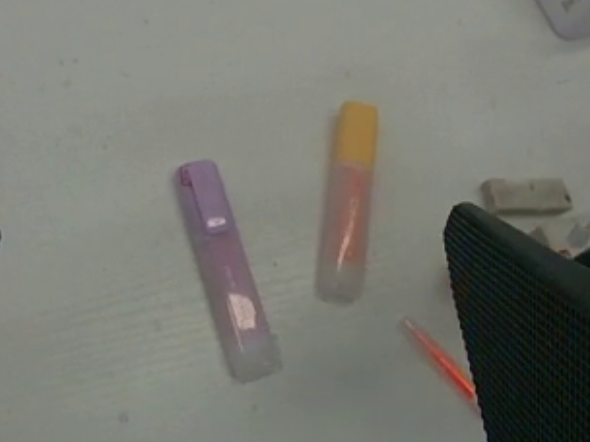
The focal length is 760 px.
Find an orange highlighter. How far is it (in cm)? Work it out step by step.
Pixel: (346, 223)
Edges: (337, 302), (362, 104)
Span in the image = √((362 - 337)² + (302 - 104)²) = 200 px
Physical span ≈ 11.8 cm
Distance from the camera = focal length × physical span / span in the image = 760 × 11.8 / 200 = 44.8 cm
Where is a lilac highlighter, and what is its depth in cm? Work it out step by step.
Pixel: (247, 340)
Edges: (188, 163), (259, 376)
Span in the image = √((259 - 188)² + (376 - 163)²) = 225 px
Physical span ≈ 11.7 cm
Distance from the camera = focal length × physical span / span in the image = 760 × 11.7 / 225 = 39.5 cm
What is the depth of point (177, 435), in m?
0.360
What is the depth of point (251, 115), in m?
0.452
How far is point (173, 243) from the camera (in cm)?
40.4
